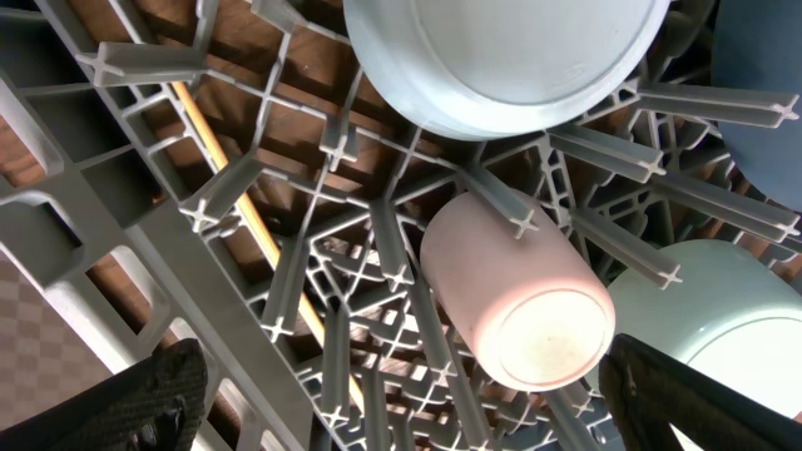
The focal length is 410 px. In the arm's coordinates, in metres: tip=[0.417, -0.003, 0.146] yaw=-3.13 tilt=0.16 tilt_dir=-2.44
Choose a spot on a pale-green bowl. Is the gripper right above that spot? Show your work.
Pale-green bowl: at (726, 312)
Where the gripper would land: (368, 211)
Error right in the image ≈ 0.160 m
Error up in the image ≈ -0.033 m
Image right, in the arm's axes = (cos(yaw), sin(yaw)) = (cos(-3.13), sin(-3.13)) = (-1.000, -0.012)
Image up, in the arm's axes = (-sin(yaw), cos(yaw)) = (0.012, -1.000)
Move = error right × image right + error up × image up = 0.160 × (-1.000, -0.012) + (-0.033) × (0.012, -1.000) = (-0.160, 0.031) m
Goal = tip + move = (0.417, -0.003) + (-0.160, 0.031) = (0.257, 0.028) m
Distance to move = √((-0.160)² + 0.031²) = 0.163 m
Lined up (within 0.02 m)? 0.163 ≥ 0.02, so no
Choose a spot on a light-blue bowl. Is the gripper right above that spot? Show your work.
Light-blue bowl: at (503, 63)
Where the gripper would land: (368, 211)
Error right in the image ≈ 0.041 m
Error up in the image ≈ 0.071 m
Image right, in the arm's axes = (cos(yaw), sin(yaw)) = (cos(-3.13), sin(-3.13)) = (-1.000, -0.012)
Image up, in the arm's axes = (-sin(yaw), cos(yaw)) = (0.012, -1.000)
Move = error right × image right + error up × image up = 0.041 × (-1.000, -0.012) + 0.071 × (0.012, -1.000) = (-0.040, -0.071) m
Goal = tip + move = (0.417, -0.003) + (-0.040, -0.071) = (0.377, -0.074) m
Distance to move = √((-0.040)² + (-0.071)²) = 0.081 m
Lined up (within 0.02 m)? 0.081 ≥ 0.02, so no
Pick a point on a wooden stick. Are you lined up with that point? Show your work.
Wooden stick: at (260, 232)
Where the gripper would land: (368, 211)
Error right in the image ≈ -0.059 m
Error up in the image ≈ -0.012 m
Image right, in the arm's axes = (cos(yaw), sin(yaw)) = (cos(-3.13), sin(-3.13)) = (-1.000, -0.012)
Image up, in the arm's axes = (-sin(yaw), cos(yaw)) = (0.012, -1.000)
Move = error right × image right + error up × image up = -0.059 × (-1.000, -0.012) + (-0.012) × (0.012, -1.000) = (0.059, 0.013) m
Goal = tip + move = (0.417, -0.003) + (0.059, 0.013) = (0.476, 0.010) m
Distance to move = √(0.059² + 0.013²) = 0.060 m
Lined up (within 0.02 m)? 0.060 ≥ 0.02, so no
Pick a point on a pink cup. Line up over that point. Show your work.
Pink cup: at (520, 301)
Where the gripper would land: (368, 211)
Error right in the image ≈ 0.052 m
Error up in the image ≈ -0.012 m
Image right, in the arm's axes = (cos(yaw), sin(yaw)) = (cos(-3.13), sin(-3.13)) = (-1.000, -0.012)
Image up, in the arm's axes = (-sin(yaw), cos(yaw)) = (0.012, -1.000)
Move = error right × image right + error up × image up = 0.052 × (-1.000, -0.012) + (-0.012) × (0.012, -1.000) = (-0.052, 0.011) m
Goal = tip + move = (0.417, -0.003) + (-0.052, 0.011) = (0.365, 0.008) m
Distance to move = √((-0.052)² + 0.011²) = 0.053 m
Lined up before moving (within 0.02 m)? 0.053 ≥ 0.02, so no
